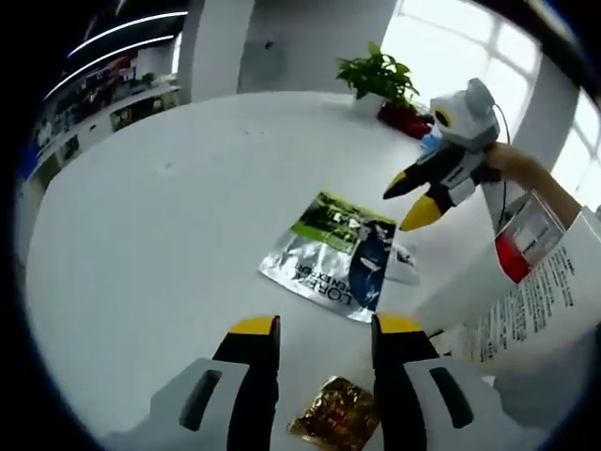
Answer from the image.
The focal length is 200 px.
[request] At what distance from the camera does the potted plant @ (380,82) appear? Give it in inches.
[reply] Approximately 23.9 inches
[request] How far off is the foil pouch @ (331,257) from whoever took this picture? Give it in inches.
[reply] Approximately 8.3 inches
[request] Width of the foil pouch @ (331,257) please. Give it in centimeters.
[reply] Approximately 12.0 centimeters
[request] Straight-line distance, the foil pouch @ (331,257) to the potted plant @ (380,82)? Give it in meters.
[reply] Approximately 0.779 meters
